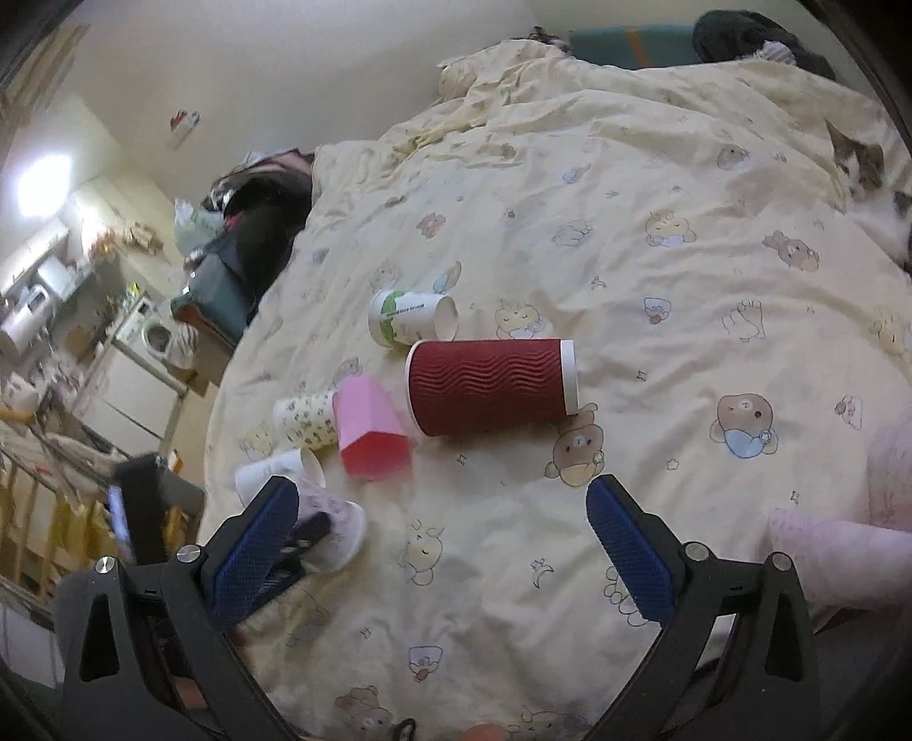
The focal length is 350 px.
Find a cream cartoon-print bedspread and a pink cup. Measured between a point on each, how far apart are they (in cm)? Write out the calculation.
Cream cartoon-print bedspread: pixel (656, 219), depth ≈ 31.5 cm
Pink cup: pixel (375, 448), depth ≈ 29.8 cm
Gap in the image plane ≈ 38.8 cm
Depth gap = 31.5 - 29.8 = 1.7 cm
Distance = √(gap in the image plane² + depth gap²) = √(38.8² + 1.7²) = 38.8 cm
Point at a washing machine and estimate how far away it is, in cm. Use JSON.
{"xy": [147, 333], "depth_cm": 210.6}
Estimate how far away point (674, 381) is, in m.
0.23
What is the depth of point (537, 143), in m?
0.54
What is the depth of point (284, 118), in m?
1.16
